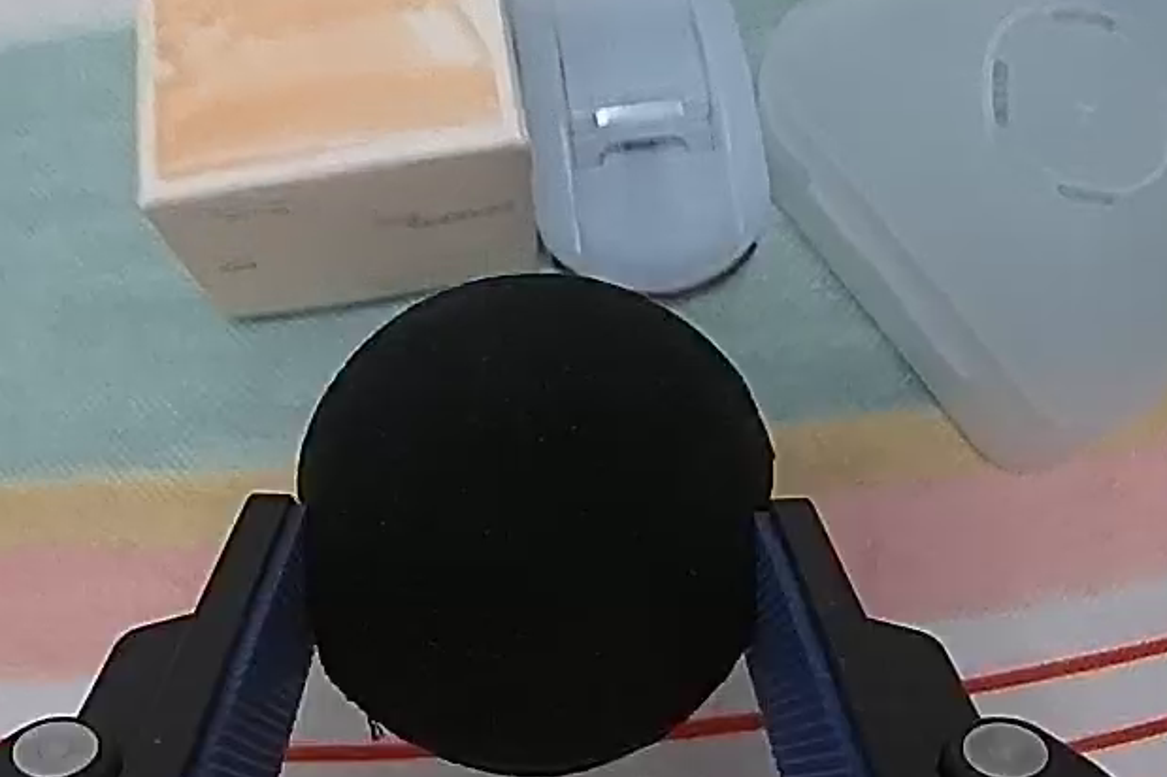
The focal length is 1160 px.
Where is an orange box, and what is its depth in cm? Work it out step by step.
Location: (323, 68)
Endpoints: (136, 128), (514, 59)
Apparent size = √((514 - 136)² + (128 - 59)²) = 384 px
Actual size ≈ 5.0 cm
Distance = focal length × actual size / apparent size = 1160 × 5.0 / 384 = 15.1 cm
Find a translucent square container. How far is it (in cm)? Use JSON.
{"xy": [1049, 153], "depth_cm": 15.9}
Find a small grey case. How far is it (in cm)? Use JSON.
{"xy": [643, 144], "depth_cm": 17.9}
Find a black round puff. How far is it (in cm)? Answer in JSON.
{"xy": [534, 521], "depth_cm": 11.6}
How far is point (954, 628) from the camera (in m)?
0.157
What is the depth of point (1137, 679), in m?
0.151
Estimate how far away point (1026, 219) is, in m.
0.156
